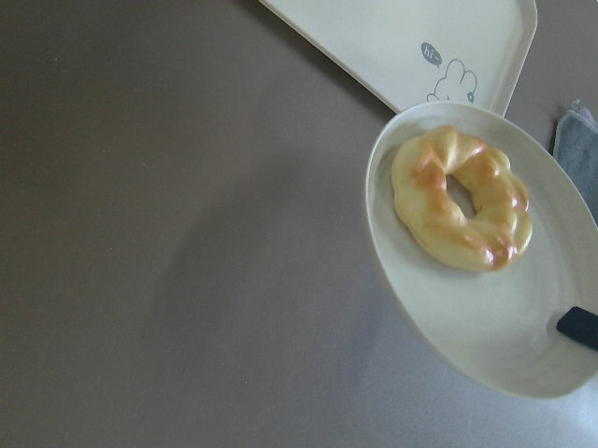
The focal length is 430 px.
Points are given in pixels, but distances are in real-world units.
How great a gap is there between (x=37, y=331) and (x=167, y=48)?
20.3 centimetres

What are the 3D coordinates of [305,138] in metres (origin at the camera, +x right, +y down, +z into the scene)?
(0.005, -0.071, 0.352)

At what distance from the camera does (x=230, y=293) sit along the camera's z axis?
0.32m

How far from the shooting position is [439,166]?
0.24m

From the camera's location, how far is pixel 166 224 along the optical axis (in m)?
0.30

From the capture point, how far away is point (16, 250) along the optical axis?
0.851 ft

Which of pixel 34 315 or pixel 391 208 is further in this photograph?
pixel 34 315

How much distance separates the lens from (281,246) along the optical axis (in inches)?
13.53

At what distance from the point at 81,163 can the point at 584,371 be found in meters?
0.31

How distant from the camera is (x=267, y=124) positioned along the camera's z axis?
1.101 ft

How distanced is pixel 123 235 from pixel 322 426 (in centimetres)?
22.5

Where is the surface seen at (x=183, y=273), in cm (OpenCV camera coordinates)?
(-8.2, 3.3, 30.7)

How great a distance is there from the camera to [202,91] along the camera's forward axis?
1.020 feet

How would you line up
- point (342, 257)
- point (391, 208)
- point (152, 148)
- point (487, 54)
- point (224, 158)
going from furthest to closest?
1. point (487, 54)
2. point (342, 257)
3. point (224, 158)
4. point (152, 148)
5. point (391, 208)

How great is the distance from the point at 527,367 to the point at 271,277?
0.601ft

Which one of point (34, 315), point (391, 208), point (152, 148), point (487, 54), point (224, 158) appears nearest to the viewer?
point (391, 208)

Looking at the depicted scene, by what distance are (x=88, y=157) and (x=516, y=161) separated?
0.911ft

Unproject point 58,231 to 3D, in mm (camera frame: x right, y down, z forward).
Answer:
(-150, 3, 270)

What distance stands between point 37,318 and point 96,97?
0.470 ft

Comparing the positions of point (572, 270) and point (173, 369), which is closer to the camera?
point (572, 270)

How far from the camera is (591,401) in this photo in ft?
1.85

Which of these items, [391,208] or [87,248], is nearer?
[391,208]

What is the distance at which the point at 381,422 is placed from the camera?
1.299ft
